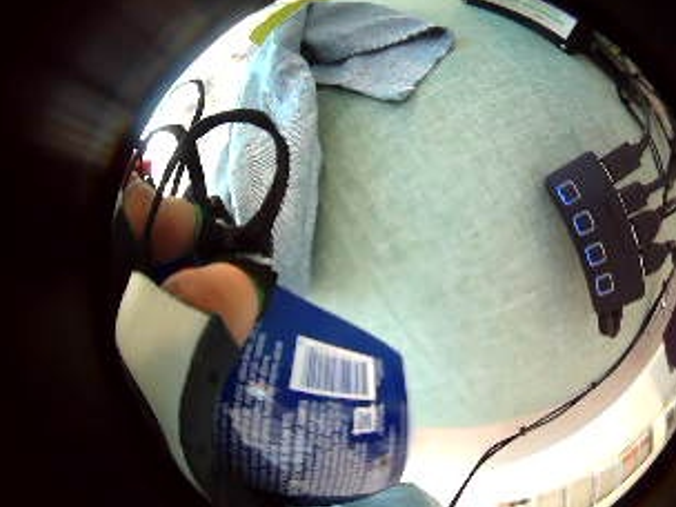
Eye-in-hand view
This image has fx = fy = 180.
Query: I'd like to know the distance between the spot at 483,125 and the spot at 383,325. Give it in centimetres.
Result: 17.3
Query: 30 cm — is the spot at 370,145 closer than that to the camera?
Result: yep
Query: checking depth order, the spot at 492,185 or the spot at 352,265 nearer the camera?
Result: spot at 492,185
Query: what depth is the spot at 483,125 at
Give it in centimetres.
Result: 7.0
Query: How much distance separates the camera from the spot at 376,259 in centimetres?
Result: 13.5
